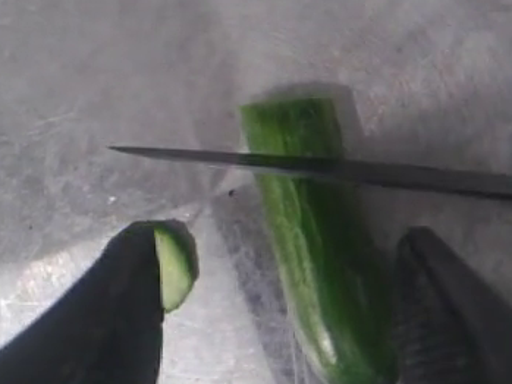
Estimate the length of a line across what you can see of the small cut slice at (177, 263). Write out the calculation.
Real size ≈ 2.1 cm
Edge pixels: (173, 223), (182, 303)
Size in the image = √((182 − 173)² + (303 − 223)²) = 81 px
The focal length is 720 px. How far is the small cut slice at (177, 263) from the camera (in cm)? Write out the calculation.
Depth = focal length × real size ÷ size in the image = 720 × 2.1 ÷ 81 = 18.7 cm
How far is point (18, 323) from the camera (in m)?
0.19
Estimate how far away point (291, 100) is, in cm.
19.3
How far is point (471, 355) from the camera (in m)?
0.09
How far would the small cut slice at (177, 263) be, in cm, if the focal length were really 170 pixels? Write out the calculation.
Depth = focal length × real size ÷ size in the image = 170 × 2.1 ÷ 81 = 4.4 cm
